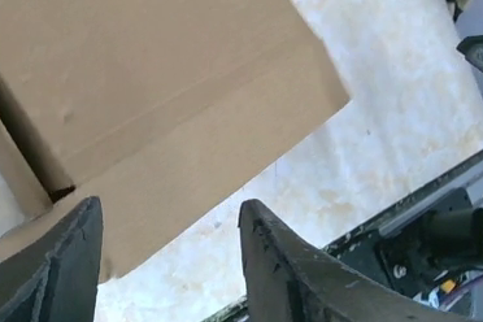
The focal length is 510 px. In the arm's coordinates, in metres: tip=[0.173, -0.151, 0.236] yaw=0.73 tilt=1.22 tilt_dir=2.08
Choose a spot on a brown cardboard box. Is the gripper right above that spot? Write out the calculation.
Brown cardboard box: at (129, 61)
Going straight down, the gripper lands at: (8, 260)
Gap right in the picture ~ 0.046 m
Gap up in the picture ~ 0.121 m
Picture right, in the arm's axes = (cos(yaw), sin(yaw)) = (cos(0.73), sin(0.73)) = (0.745, 0.667)
Picture up, in the arm's axes = (-sin(yaw), cos(yaw)) = (-0.667, 0.745)
Move = gap right * picture right + gap up * picture up = 0.046 * (0.745, 0.667) + 0.121 * (-0.667, 0.745) = (-0.046, 0.121) m
Goal = tip + move = (0.173, -0.151) + (-0.046, 0.121) = (0.127, -0.030) m
Distance to move = sqrt((-0.046)**2 + 0.121**2) = 0.129 m
Lined up (within 0.02 m)? 0.129 >= 0.02, so no
